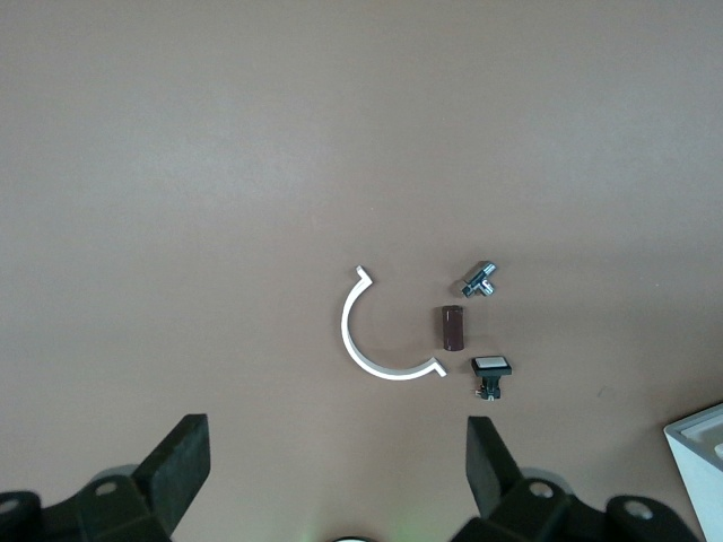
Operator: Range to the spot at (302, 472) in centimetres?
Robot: About 68.3 cm
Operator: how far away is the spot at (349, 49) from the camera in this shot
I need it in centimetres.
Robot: About 57.9 cm
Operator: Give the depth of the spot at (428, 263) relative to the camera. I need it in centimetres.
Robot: About 62.6 cm
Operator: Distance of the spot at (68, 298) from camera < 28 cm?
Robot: No
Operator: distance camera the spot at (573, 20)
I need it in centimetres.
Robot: About 57.1 cm
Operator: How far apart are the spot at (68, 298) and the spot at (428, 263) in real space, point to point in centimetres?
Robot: About 53.0 cm
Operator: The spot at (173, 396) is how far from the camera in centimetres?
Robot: About 66.4 cm
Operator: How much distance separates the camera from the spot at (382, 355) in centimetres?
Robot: About 65.0 cm
